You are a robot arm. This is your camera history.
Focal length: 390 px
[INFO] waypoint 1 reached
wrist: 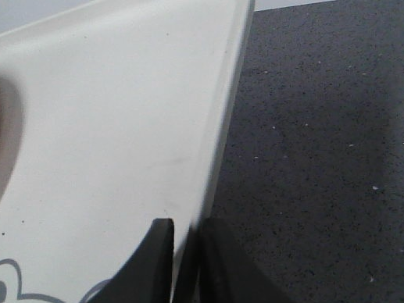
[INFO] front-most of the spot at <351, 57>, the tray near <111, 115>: The tray near <111, 115>
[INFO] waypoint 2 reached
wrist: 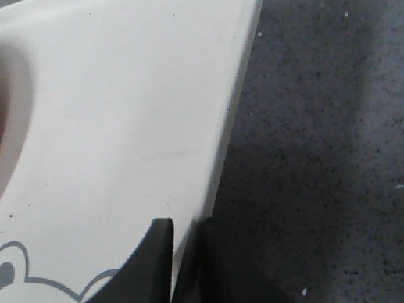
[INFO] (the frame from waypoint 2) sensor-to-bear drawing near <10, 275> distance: 18.3 centimetres
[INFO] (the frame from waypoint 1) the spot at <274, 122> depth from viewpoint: 35.3 centimetres
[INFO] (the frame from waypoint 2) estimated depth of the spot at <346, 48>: 23.2 centimetres
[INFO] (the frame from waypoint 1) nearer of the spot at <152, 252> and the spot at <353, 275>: The spot at <152, 252>
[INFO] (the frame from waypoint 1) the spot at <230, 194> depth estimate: 32.5 centimetres
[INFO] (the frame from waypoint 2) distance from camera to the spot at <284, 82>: 23.9 centimetres
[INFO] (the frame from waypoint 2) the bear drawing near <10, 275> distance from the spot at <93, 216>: 5.2 centimetres
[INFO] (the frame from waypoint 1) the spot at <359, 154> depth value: 30.6 centimetres
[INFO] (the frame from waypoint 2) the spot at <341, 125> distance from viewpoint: 20.9 centimetres
